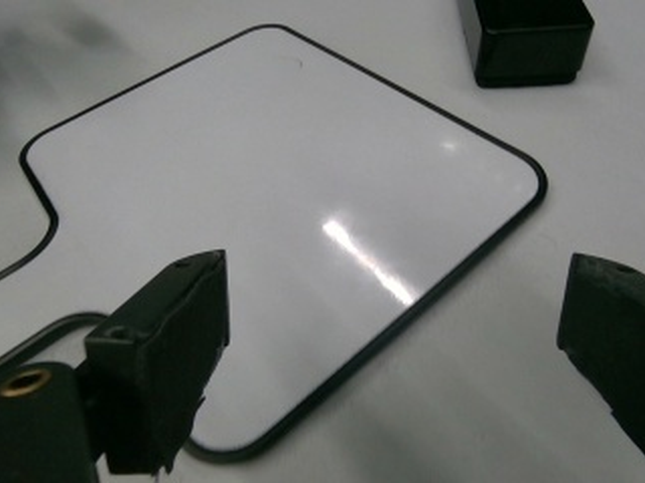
The camera is separated from pixel column 105, row 312 by 0.160 m.
The distance from the camera to pixel column 31, row 375 is 0.063 m.
Pixel column 123, row 220 lies at roughly 0.188 m from the camera.
The nearer to the camera, of pixel column 402, row 425 and pixel column 127, row 31, is pixel column 402, row 425.
The nearer to the camera, of pixel column 289, row 69 and pixel column 492, row 25, is pixel column 492, row 25.
From pixel column 402, row 425 to pixel column 289, row 69 it is 0.190 m.
Going straight from pixel column 127, row 31 to pixel column 492, row 25 covers 0.239 m.
